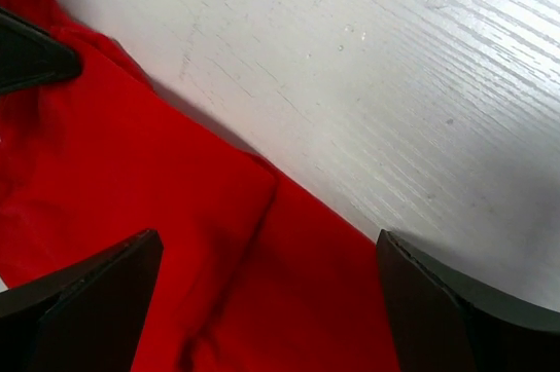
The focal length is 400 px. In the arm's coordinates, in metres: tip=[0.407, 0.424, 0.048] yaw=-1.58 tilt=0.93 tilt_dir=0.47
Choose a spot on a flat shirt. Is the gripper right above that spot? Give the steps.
Flat shirt: pixel (163, 210)
Going straight down, the gripper lands at: (299, 230)
Gap right in the picture ≈ -0.072 m
Gap up in the picture ≈ 0.003 m
Picture right, in the arm's axes = (cos(yaw), sin(yaw)) = (cos(-1.58), sin(-1.58)) = (-0.009, -1.000)
Picture up, in the arm's axes = (-sin(yaw), cos(yaw)) = (1.000, -0.009)
Move = gap right × picture right + gap up × picture up = -0.072 × (-0.009, -1.000) + 0.003 × (1.000, -0.009) = (0.004, 0.072) m
Target = tip + move = (0.407, 0.424) + (0.004, 0.072) = (0.411, 0.496) m
Distance to move = √(0.004² + 0.072²) = 0.072 m
Lined up (within 0.02 m)? 0.072 ≥ 0.02, so no
